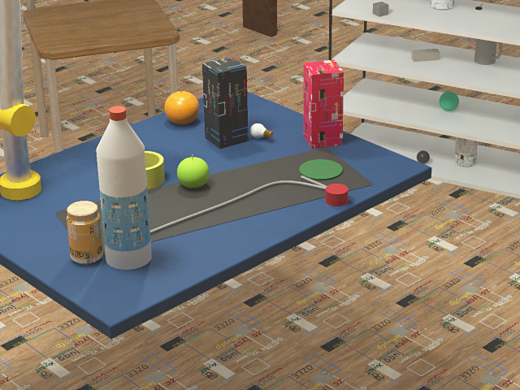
What's the depth of the coaster at pixel (320,170) in this frame?
=> Somewhere near 2.67 m.
Compare the depth of the point at (329,96) and the point at (407,49). Which is farther?
=> The point at (407,49), it's more distant.
So how far away from us is the cylinder at pixel (336,195) in this picture?
=> Maybe 2.53 m.
What distance separates the box at pixel (225,101) from the camera?
=> 2.74 m or so.
I'm trying to tell which is farther from the camera, the point at (392,169) or the point at (314,59).
=> That would be the point at (314,59).
In this image, is the point at (98,162) over 3 m away from the camera? Return a boolean.
=> false
For this image, determine the depth of the point at (94,249).
=> That's 2.34 m.
